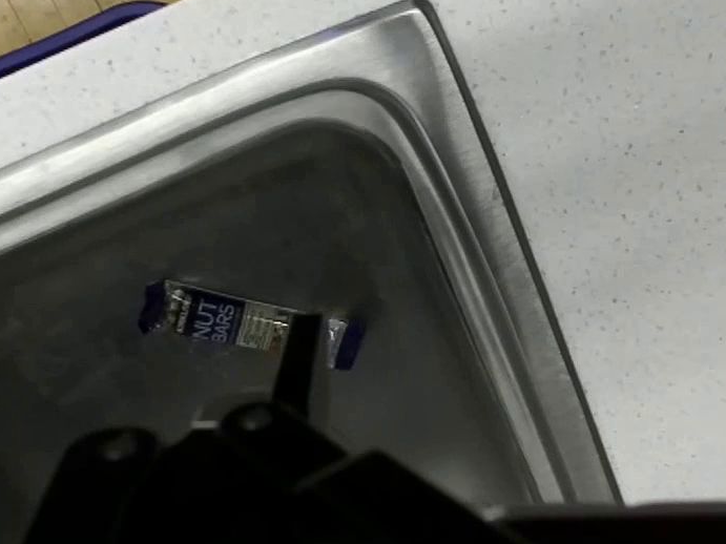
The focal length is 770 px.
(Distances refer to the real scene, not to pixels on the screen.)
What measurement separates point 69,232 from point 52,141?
0.512 feet

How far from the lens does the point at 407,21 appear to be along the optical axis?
39.0cm

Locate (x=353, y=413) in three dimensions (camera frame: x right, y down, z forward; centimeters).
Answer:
(-0.7, 11.4, 62.4)

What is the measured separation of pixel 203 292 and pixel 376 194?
0.145m

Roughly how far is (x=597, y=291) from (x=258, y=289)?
247mm

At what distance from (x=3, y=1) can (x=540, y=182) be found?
3.404ft

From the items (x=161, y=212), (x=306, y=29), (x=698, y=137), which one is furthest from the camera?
(x=161, y=212)

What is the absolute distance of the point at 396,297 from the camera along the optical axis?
23.16 inches

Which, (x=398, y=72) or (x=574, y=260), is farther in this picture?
(x=574, y=260)

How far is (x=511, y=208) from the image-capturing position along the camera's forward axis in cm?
43.8

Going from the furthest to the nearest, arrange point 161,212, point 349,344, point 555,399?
point 349,344 > point 161,212 > point 555,399

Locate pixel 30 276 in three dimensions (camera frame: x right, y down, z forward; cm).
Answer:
(-23.5, 0.3, 55.3)

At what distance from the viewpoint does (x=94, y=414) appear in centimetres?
59.9

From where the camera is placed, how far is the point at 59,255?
1.802 ft

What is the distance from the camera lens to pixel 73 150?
0.400 metres

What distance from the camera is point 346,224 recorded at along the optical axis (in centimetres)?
56.3

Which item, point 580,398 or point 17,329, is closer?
point 580,398

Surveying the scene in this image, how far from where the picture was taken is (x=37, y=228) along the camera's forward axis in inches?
16.53

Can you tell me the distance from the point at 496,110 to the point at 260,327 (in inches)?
9.76

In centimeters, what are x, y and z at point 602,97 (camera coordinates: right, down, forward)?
(13.3, -9.7, 42.0)

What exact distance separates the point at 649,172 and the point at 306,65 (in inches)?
8.13

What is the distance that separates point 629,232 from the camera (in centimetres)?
45.1

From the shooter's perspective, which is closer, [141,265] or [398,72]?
[398,72]
